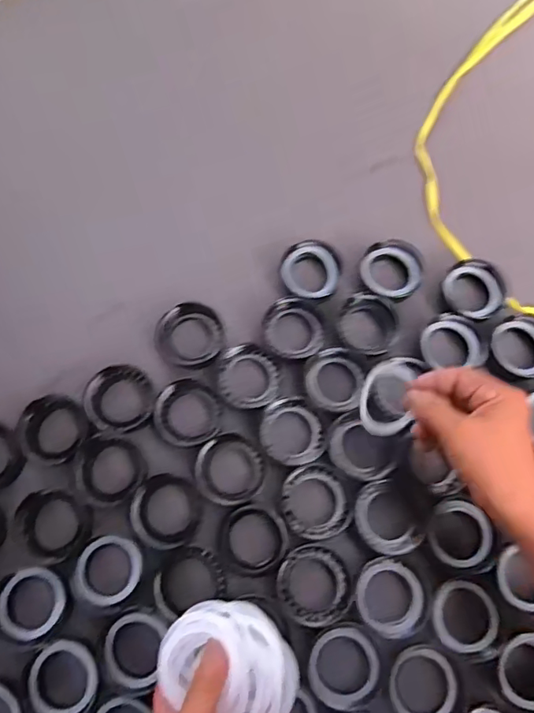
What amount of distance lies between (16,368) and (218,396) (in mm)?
250

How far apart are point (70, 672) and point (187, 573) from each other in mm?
127

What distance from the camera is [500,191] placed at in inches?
30.78

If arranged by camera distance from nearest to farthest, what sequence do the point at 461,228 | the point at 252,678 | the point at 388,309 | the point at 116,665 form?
the point at 252,678 < the point at 116,665 < the point at 388,309 < the point at 461,228

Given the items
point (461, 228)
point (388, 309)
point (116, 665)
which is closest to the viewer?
point (116, 665)

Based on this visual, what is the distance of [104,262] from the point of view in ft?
2.708

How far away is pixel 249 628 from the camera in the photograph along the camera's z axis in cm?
37.0

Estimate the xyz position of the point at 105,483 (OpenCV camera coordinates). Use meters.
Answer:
(-0.157, 0.122, 0.516)

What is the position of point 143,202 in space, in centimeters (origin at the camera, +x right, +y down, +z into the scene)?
(-19.6, -24.5, 84.7)

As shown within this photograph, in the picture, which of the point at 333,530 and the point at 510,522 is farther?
the point at 333,530

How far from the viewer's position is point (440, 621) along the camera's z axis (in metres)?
0.470

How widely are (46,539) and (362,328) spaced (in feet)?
1.253

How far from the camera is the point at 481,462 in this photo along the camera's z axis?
386 mm

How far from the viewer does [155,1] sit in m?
0.844

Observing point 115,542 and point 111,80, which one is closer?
point 115,542

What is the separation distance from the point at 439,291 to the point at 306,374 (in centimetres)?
18.2

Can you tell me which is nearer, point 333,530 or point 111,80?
point 333,530

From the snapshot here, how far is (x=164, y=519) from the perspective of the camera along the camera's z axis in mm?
507

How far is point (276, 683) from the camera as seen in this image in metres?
0.355

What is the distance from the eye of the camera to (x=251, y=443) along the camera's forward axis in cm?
52.5

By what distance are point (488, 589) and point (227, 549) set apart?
0.244 metres

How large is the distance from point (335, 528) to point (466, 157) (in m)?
0.585

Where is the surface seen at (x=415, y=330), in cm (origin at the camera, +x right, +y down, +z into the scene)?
(16.3, -2.8, 58.3)
